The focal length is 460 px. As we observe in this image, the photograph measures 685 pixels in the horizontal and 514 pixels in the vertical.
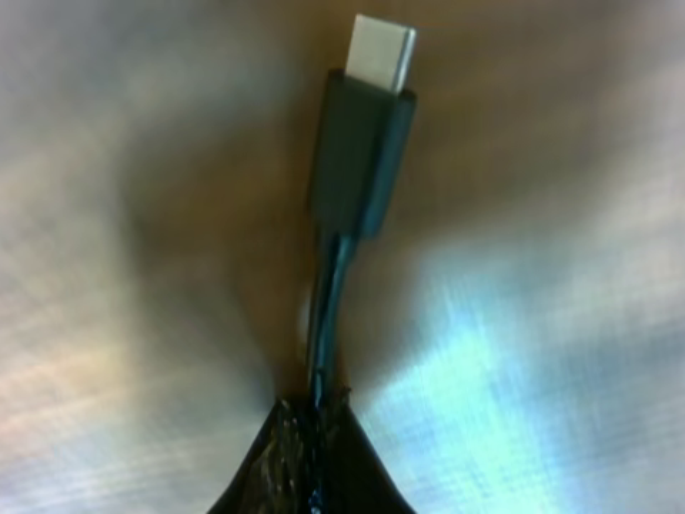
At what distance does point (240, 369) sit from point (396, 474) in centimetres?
4.6

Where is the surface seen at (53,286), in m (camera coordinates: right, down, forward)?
(-0.054, 0.005, 0.084)

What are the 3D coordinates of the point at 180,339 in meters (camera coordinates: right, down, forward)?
(-0.032, 0.016, 0.090)

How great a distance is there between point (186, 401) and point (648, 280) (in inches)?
3.60

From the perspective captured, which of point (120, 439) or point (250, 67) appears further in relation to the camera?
point (120, 439)

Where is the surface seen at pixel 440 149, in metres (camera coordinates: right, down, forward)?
(0.014, -0.016, 0.069)

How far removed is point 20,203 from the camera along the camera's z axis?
7.6cm

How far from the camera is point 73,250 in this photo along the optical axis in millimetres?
80

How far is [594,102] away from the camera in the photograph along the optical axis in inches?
2.56

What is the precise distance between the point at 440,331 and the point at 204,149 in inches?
2.05

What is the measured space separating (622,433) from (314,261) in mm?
75

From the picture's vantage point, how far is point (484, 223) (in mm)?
75

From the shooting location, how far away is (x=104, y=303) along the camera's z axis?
0.282 feet

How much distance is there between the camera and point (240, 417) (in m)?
0.100

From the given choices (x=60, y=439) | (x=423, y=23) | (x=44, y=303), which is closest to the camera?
(x=423, y=23)

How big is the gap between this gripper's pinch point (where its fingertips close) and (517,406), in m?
0.040

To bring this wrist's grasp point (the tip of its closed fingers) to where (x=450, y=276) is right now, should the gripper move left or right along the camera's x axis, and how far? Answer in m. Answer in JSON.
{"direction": "right", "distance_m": 0.022}

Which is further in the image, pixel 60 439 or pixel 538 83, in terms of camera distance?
pixel 60 439

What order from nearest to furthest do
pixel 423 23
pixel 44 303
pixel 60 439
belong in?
pixel 423 23
pixel 44 303
pixel 60 439

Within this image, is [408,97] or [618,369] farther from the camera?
[618,369]

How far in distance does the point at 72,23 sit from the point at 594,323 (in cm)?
9.6

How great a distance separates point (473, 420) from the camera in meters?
0.098

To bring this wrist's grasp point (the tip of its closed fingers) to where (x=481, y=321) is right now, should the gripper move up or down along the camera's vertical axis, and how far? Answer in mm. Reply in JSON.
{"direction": "up", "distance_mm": 23}

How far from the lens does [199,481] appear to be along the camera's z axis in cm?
11.3

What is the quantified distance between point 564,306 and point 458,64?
46 millimetres

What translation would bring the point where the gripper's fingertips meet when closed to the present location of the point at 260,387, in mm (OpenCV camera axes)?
(-13, -7, 1)

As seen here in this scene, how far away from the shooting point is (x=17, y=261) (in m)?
0.082
